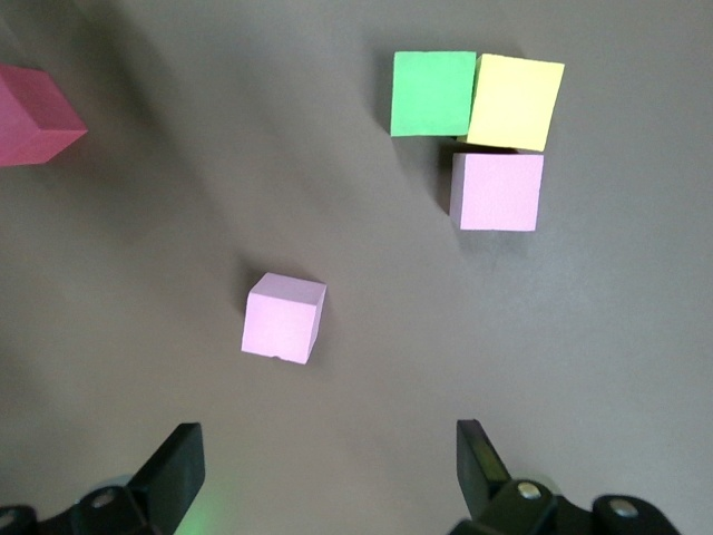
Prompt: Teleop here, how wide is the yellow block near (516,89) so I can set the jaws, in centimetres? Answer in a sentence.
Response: The estimated width of the yellow block near (516,89) is 5.9 centimetres.

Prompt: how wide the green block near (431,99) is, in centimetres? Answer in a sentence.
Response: The green block near (431,99) is approximately 5.9 centimetres in width.

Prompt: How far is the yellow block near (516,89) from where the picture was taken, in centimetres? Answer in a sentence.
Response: Measured from the camera, the yellow block near (516,89) is 31.8 centimetres away.

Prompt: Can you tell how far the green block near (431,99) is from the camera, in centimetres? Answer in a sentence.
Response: The green block near (431,99) is at a depth of 32.4 centimetres.

